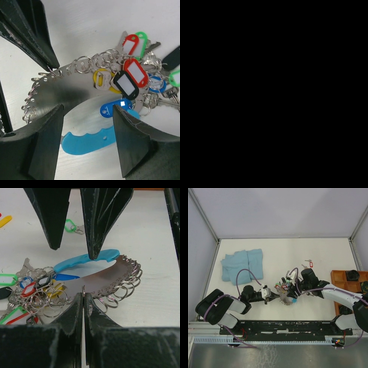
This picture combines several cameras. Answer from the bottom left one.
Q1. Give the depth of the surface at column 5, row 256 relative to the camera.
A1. about 29.6 cm

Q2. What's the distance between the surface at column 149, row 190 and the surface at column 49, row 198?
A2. about 34.5 cm

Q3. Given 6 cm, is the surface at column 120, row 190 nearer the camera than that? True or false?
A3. false

